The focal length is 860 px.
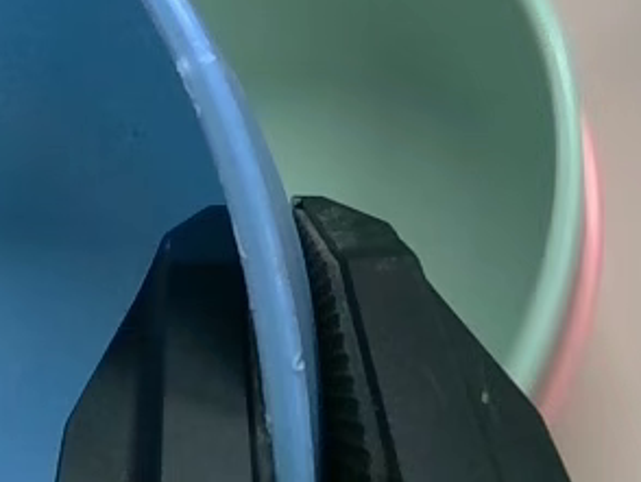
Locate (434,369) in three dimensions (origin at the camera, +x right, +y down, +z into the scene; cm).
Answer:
(0.8, 1.0, 6.8)

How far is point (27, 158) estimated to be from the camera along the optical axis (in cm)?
11.7

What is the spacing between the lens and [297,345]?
65 millimetres

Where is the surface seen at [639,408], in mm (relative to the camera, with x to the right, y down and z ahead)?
(65, 34, 192)

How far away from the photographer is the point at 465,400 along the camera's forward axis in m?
0.066

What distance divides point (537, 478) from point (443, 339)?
0.040 feet

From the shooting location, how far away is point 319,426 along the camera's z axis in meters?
0.069

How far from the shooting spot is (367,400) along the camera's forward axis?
6.5cm

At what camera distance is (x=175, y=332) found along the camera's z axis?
68 millimetres

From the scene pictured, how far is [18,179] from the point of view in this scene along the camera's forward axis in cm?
11.9

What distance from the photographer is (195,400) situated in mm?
64

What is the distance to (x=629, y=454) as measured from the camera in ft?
0.625

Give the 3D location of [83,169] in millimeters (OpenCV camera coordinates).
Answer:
(-32, -10, 113)
